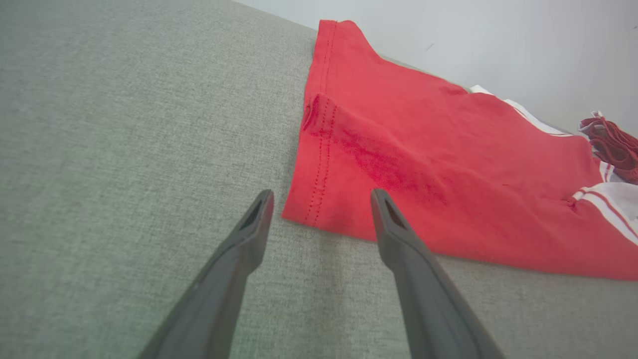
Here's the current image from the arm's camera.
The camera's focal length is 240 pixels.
does the point at column 572, row 32 exceed 50 in in distance from the camera
[A] No
[B] Yes
Answer: [A]
Need the closer of the point at column 180, row 35 and the point at column 200, row 190 to the camera.
[A] the point at column 180, row 35
[B] the point at column 200, row 190
Answer: [B]
Please estimate how far the point at column 480, row 236 lies from the point at column 572, row 32.
[A] 7.3 in
[B] 13.6 in
[C] 46.7 in
[D] 25.2 in
Answer: [D]
